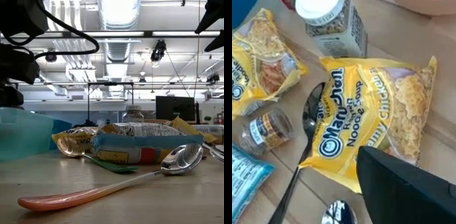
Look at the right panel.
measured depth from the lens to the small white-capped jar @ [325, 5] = 0.277 m
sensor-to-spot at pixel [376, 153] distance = 0.104 m
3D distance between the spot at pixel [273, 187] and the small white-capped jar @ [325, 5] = 0.213 m
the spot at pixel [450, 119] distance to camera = 0.326 m
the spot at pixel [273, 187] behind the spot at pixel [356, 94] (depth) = 0.062 m
